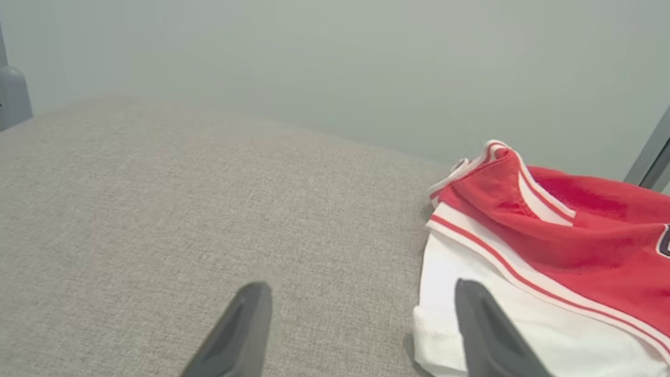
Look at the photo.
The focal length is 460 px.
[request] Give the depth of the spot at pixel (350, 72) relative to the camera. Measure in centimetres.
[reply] 67.1 cm
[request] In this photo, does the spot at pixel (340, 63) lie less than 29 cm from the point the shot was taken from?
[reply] No
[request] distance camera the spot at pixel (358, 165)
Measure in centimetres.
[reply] 38.1 cm
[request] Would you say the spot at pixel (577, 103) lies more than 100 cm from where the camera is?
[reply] No
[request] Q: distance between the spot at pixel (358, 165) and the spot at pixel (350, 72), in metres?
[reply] 0.323 m
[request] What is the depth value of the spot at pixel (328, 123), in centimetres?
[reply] 71.0 cm
